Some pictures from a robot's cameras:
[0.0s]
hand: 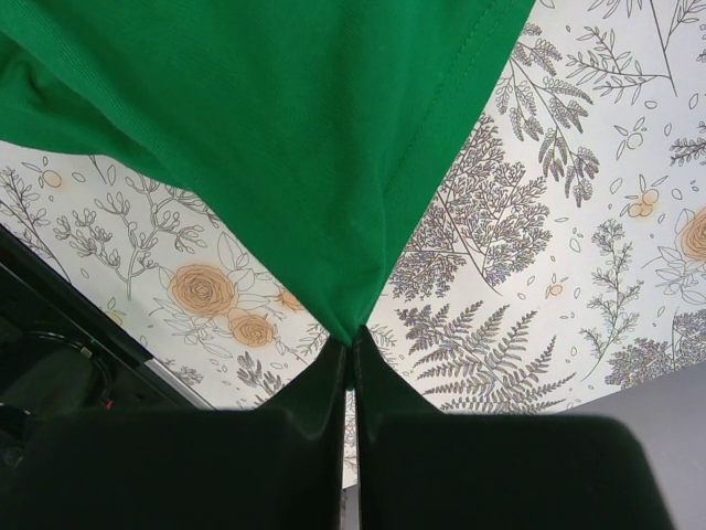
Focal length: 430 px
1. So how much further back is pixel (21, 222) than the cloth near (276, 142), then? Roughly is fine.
5 centimetres
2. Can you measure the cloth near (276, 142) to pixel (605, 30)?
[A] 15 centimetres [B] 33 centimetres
A
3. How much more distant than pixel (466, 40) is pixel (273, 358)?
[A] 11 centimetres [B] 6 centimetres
A
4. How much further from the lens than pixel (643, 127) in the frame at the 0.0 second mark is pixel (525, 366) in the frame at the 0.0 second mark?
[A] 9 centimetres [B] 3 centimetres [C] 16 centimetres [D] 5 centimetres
A
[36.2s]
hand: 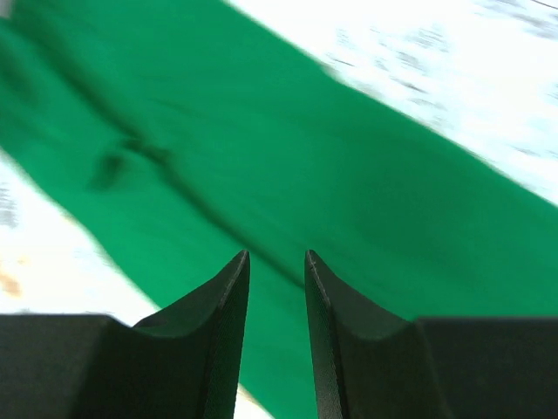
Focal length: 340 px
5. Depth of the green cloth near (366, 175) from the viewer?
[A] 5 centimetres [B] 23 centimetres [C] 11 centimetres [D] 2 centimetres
B
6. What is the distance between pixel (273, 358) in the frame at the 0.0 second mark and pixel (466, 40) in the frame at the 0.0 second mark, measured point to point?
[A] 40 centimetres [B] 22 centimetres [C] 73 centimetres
B
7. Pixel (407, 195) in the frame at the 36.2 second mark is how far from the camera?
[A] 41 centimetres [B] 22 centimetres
B
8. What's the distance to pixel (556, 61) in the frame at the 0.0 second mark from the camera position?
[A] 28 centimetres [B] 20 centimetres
B
